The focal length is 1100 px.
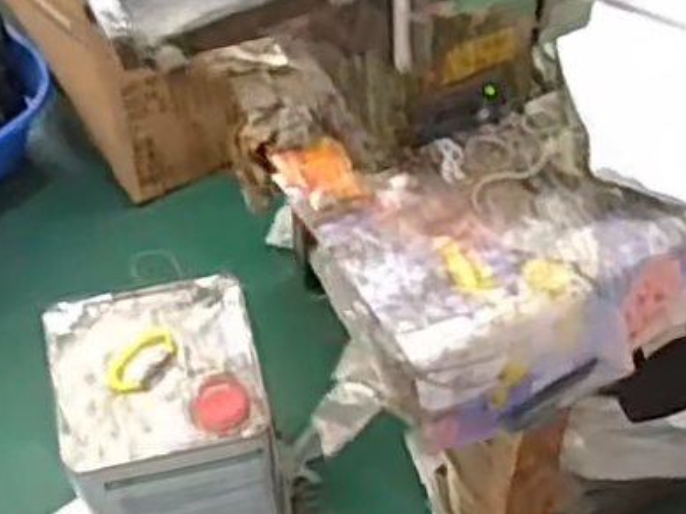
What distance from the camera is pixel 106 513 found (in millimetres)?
1229

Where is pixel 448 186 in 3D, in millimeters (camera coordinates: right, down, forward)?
(91, -58, 953)

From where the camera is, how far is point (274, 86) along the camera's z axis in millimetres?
1026

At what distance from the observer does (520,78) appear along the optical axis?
0.976 metres

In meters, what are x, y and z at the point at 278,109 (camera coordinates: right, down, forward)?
(-0.057, -0.130, 1.012)

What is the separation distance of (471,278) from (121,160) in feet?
3.229

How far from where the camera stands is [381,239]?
3.024ft

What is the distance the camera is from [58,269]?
72.65 inches

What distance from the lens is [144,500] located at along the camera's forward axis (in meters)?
1.238

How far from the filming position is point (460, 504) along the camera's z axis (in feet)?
4.626

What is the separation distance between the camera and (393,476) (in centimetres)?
147.7

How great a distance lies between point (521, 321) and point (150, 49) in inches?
14.00

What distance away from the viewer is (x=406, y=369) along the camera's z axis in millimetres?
868

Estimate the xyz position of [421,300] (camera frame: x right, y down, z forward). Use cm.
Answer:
(6.5, 3.7, 89.2)
